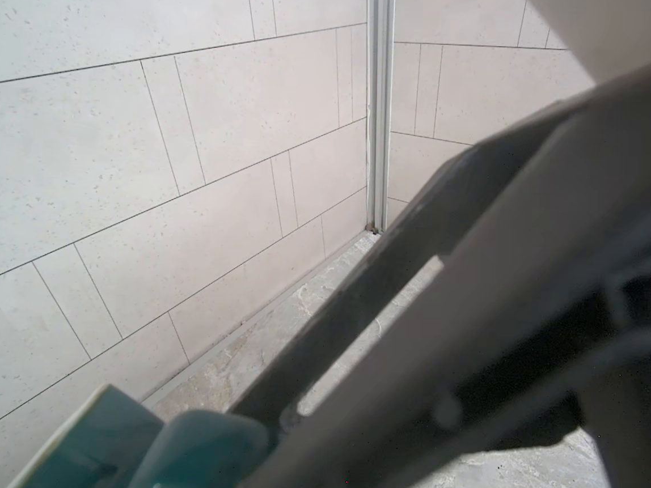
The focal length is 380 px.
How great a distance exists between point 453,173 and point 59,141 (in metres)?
0.404

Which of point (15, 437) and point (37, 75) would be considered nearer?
point (37, 75)

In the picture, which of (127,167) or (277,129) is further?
(277,129)

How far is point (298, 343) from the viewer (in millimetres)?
82

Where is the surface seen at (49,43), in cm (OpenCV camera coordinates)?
(-22.8, -15.3, 35.9)

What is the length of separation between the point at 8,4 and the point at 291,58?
308 millimetres

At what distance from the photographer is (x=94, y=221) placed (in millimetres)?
413

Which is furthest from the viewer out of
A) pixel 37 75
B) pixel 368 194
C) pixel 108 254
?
pixel 368 194

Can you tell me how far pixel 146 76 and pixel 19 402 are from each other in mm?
334

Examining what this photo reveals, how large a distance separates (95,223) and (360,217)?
49.9 centimetres

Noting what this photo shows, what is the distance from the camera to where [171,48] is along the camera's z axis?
438mm

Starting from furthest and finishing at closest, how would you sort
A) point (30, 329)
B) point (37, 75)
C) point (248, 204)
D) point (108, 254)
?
point (248, 204)
point (108, 254)
point (30, 329)
point (37, 75)

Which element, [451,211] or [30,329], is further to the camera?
[30,329]

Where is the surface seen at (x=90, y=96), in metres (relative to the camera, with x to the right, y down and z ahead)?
(-0.216, -0.124, 0.390)

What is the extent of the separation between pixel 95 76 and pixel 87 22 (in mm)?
39

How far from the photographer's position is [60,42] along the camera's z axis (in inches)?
14.36

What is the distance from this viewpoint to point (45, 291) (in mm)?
390

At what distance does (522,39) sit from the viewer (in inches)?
22.24

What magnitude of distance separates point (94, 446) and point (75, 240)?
0.387 m

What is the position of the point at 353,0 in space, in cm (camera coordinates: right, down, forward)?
(4.6, -34.1, 63.3)

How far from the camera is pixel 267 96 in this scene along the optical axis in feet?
1.799

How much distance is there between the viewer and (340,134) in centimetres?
68.8

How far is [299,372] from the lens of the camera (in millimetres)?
82
